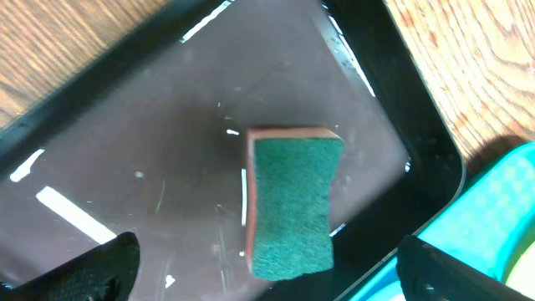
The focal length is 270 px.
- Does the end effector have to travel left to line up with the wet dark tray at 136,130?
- Yes
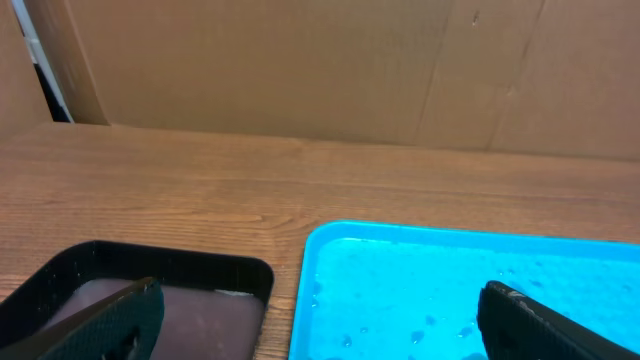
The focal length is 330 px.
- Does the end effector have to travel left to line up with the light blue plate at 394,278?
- No
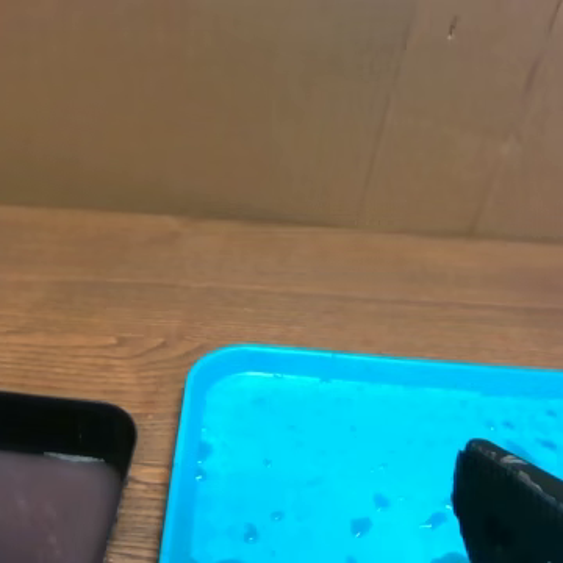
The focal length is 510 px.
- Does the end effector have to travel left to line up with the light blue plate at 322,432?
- No
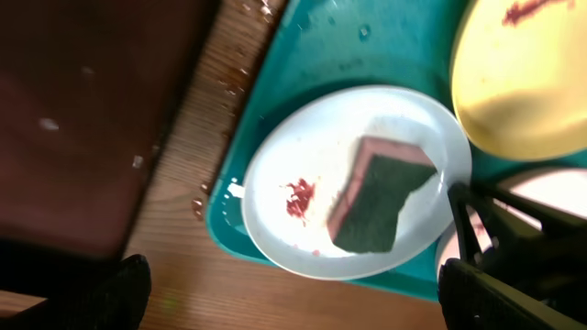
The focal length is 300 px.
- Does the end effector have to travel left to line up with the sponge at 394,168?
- No
